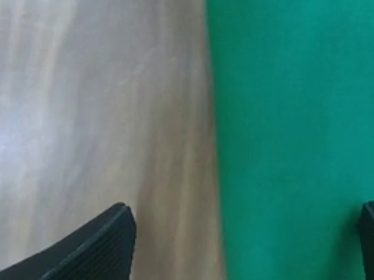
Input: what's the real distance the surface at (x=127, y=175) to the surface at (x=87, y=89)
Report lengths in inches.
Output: About 1.0 inches.
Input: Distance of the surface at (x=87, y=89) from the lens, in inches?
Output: Roughly 6.4 inches.
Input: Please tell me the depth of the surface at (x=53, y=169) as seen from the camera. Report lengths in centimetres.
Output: I'd estimate 16.4 centimetres.
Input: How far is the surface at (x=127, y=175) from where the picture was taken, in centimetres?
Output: The surface at (x=127, y=175) sits about 16.4 centimetres away.
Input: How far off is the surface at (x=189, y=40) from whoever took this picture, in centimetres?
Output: I'd estimate 15.9 centimetres.
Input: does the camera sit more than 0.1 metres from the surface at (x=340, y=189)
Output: yes
